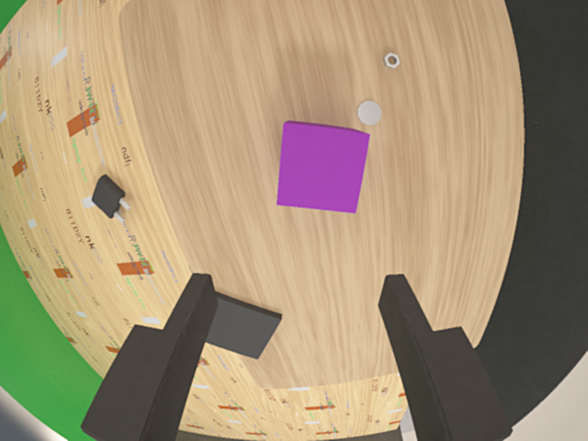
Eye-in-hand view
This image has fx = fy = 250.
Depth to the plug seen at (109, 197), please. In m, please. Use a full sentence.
The camera's distance to the plug seen at (109, 197) comes out to 0.227 m.

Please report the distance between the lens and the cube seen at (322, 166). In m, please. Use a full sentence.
The distance from the camera to the cube seen at (322, 166) is 0.168 m.

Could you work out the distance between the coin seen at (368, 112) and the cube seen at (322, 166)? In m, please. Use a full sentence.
The real-world distance between the coin seen at (368, 112) and the cube seen at (322, 166) is approximately 0.082 m.

